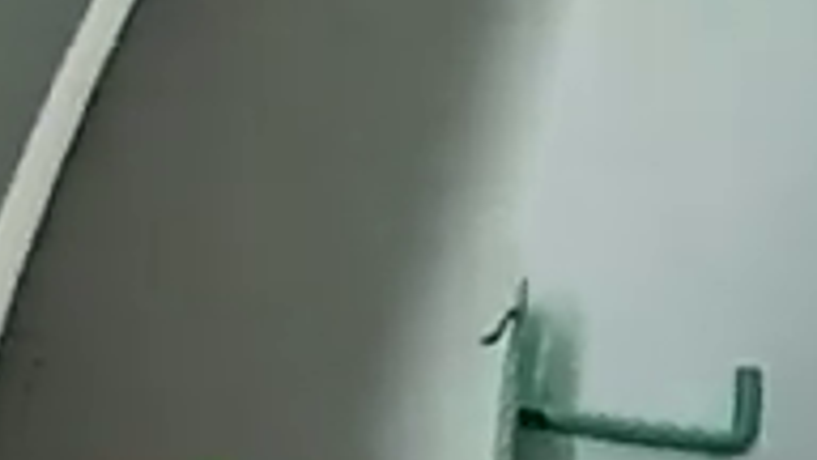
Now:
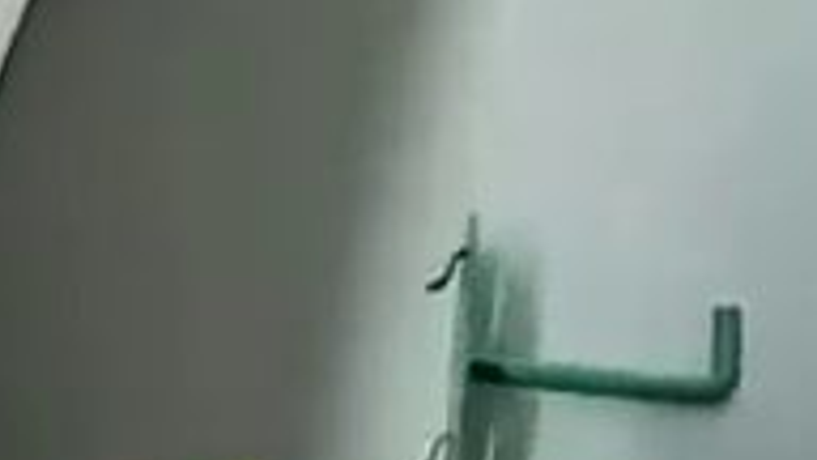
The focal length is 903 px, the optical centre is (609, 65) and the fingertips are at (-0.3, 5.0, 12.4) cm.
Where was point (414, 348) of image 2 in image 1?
[464, 396]
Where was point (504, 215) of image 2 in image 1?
[550, 279]
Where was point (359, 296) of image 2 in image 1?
[414, 348]
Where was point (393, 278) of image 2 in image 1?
[447, 333]
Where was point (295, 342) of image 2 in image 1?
[352, 388]
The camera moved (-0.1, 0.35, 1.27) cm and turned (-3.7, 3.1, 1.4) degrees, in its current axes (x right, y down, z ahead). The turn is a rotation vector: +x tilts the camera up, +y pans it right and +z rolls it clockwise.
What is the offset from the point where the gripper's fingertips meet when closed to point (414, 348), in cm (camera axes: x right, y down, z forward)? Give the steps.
Match in image 1: (464, 396)
Lens distortion: too large to triangulate
Depth by eye ≈ 13.0 cm
Right of the camera ≈ -3.0 cm
Down from the camera ≈ 4.3 cm
From the fingertips = (right, down, depth) - fingertips = (-3.0, 4.3, 13.0) - (-0.3, 5.0, 12.4) = (-2.7, -0.7, 0.6) cm
Would the fingertips close on that exact spot? maybe
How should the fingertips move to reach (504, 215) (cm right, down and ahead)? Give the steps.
Match in image 1: (550, 279)
Lens distortion: small
Corrected for the turn = (550, 279) rotated by (3.7, -3.1, -1.4) degrees = (506, 221)
Parallax in y = 221 - 215 = 6 px, too small to triangulate
Depth by eye ≈ 13.9 cm
Right of the camera = (x - centre x) × depth / focal length = (504 - 609) × 13.9 / 903 = -1.6 cm
Down from the camera = (y - centre y) × depth / focal length = (215 - 65) × 13.9 / 903 = 2.3 cm
From the fingertips = (right, down, depth) - fingertips = (-1.6, 2.3, 13.9) - (-0.3, 5.0, 12.4) = (-1.3, -2.7, 1.5) cm
Would the fingertips close on that exact spot? no
